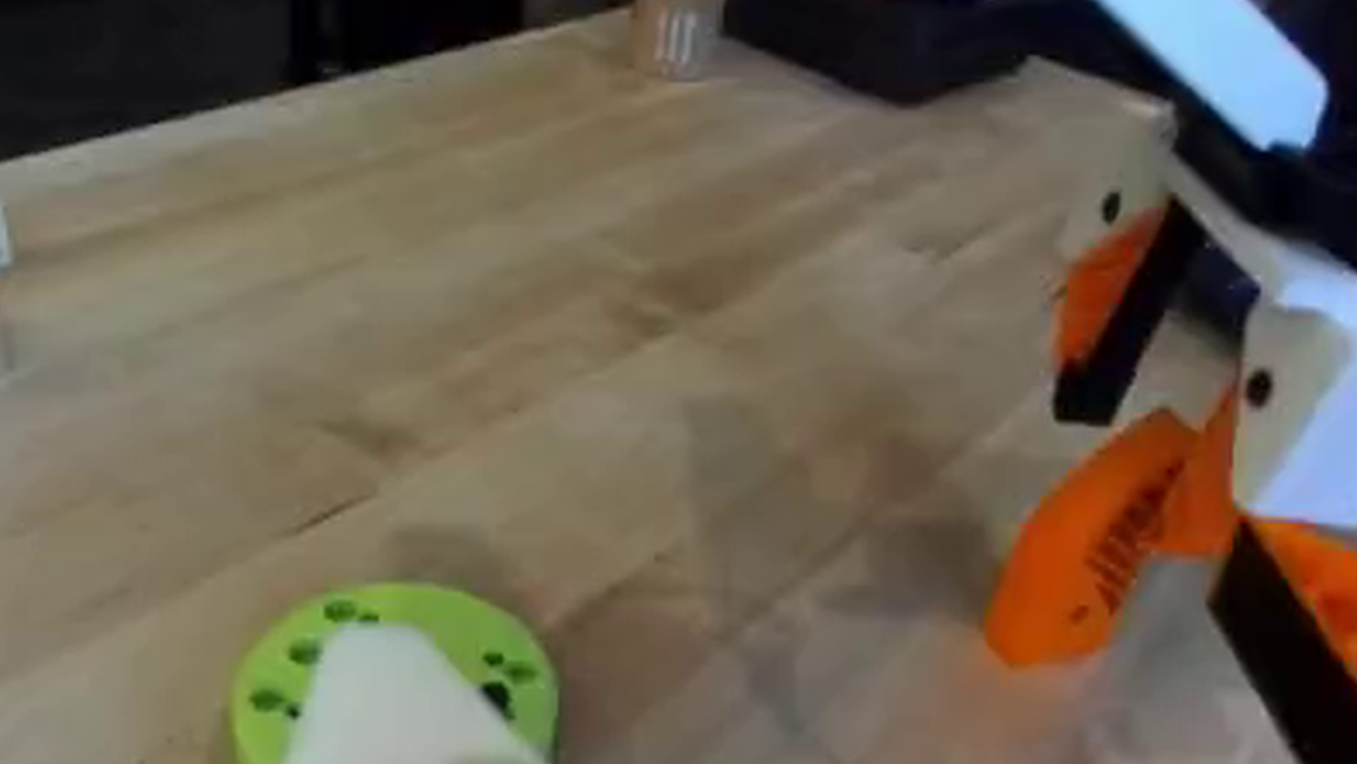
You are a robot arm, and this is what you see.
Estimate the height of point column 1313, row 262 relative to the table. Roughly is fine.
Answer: ~159 mm
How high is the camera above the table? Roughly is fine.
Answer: ~278 mm
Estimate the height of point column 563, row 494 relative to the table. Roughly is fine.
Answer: ~0 mm
